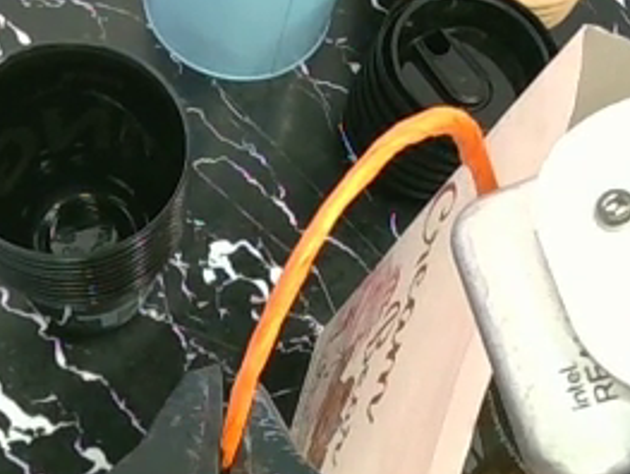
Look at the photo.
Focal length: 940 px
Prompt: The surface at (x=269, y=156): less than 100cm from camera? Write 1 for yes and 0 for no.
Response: 1

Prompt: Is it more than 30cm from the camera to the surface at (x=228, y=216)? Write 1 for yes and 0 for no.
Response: 1

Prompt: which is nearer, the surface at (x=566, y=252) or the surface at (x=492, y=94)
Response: the surface at (x=566, y=252)

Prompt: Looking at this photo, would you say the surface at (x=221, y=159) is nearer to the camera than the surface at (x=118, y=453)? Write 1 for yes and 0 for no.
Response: 0

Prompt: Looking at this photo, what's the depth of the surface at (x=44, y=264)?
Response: 31.3cm

